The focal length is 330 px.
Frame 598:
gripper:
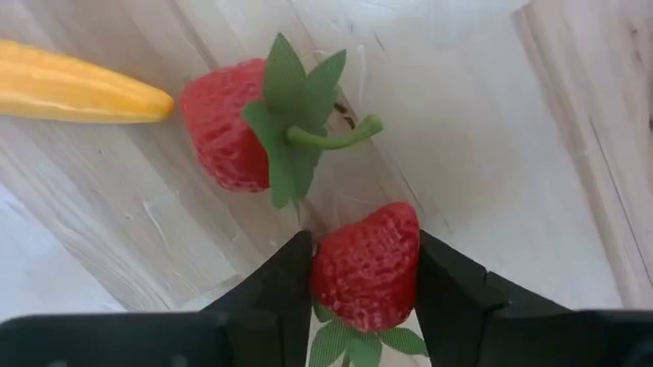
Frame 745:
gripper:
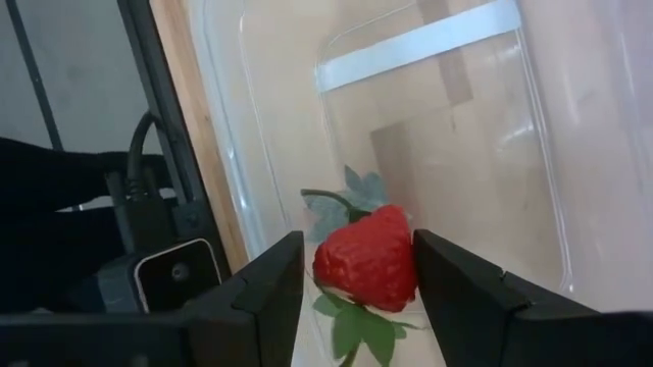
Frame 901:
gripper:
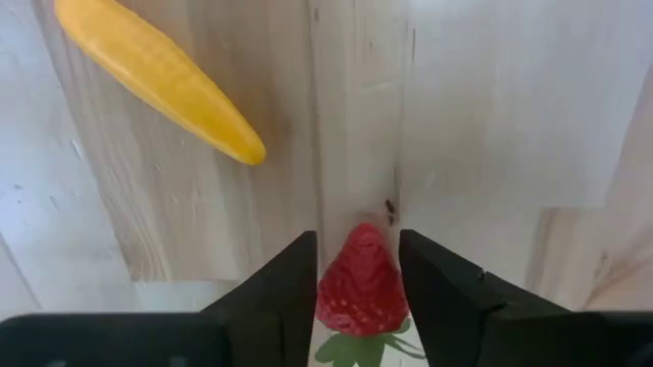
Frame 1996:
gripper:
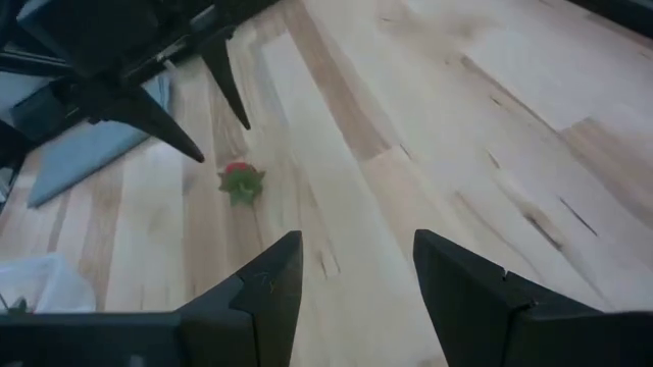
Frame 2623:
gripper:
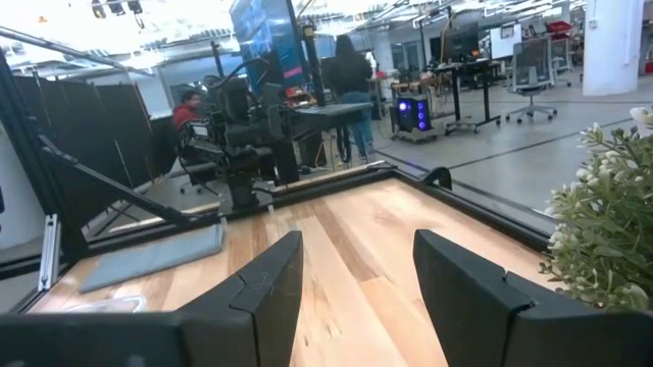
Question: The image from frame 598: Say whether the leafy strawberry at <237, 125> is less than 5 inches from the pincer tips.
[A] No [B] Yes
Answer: B

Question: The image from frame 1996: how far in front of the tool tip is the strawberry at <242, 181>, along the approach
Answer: 7 inches.

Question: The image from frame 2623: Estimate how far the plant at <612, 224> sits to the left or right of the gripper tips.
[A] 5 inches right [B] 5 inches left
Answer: A

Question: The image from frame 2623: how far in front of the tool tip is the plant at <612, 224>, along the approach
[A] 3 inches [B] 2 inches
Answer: B

